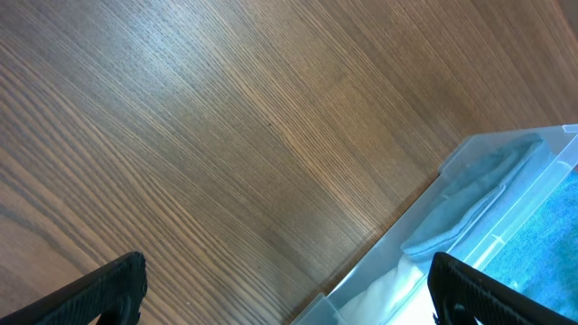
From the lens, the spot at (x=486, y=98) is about 36.3 cm away.
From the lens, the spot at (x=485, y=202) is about 28.7 cm away.
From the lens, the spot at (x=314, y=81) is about 31.2 cm away.
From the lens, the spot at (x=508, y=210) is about 28.0 cm away.
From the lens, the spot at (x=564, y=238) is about 30.4 cm away.
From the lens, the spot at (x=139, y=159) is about 28.2 cm away.
